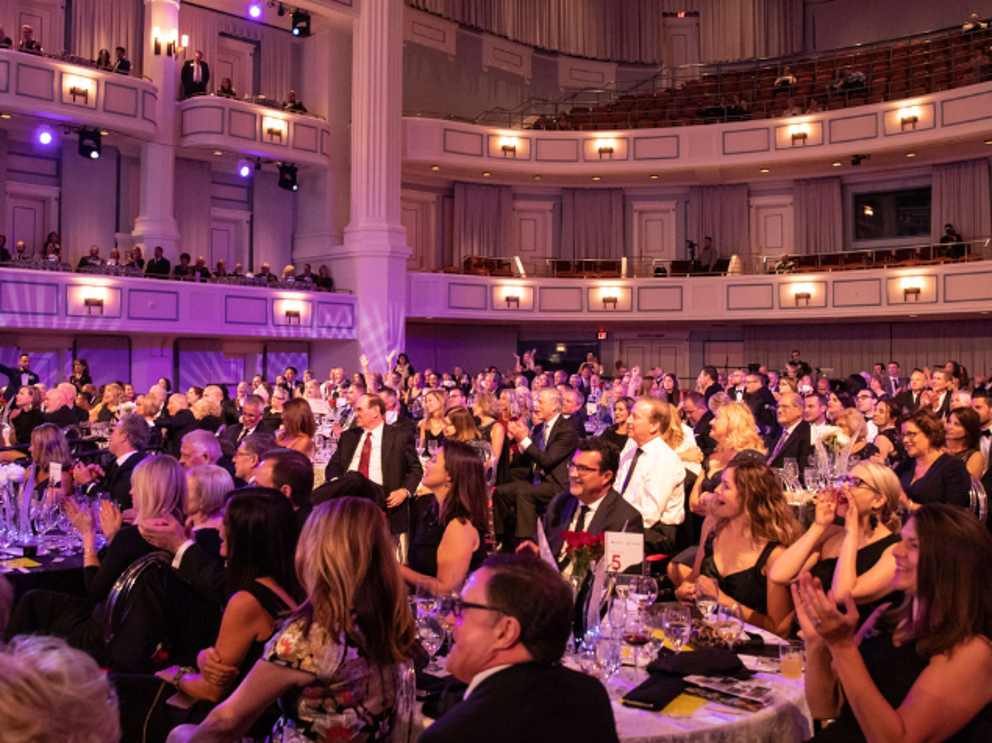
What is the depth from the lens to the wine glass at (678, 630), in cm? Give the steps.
Edges: (677, 602), (675, 651)
Actual span across the line of sight ≈ 14.6 cm
Apparent span = √((677 − 675)² + (651 − 602)²) = 49 px
Focal length ≈ 970 px
Depth = focal length × actual span / apparent span = 970 × 14.6 / 49 = 289.0 cm
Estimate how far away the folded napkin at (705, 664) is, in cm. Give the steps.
Edges: (646, 668), (750, 672)
Actual span across the line of sight ≈ 29.6 cm
Apparent span = √((750 − 646)² + (672 − 668)²) = 104 px
Depth = focal length × actual span / apparent span = 970 × 29.6 / 104 = 276.1 cm
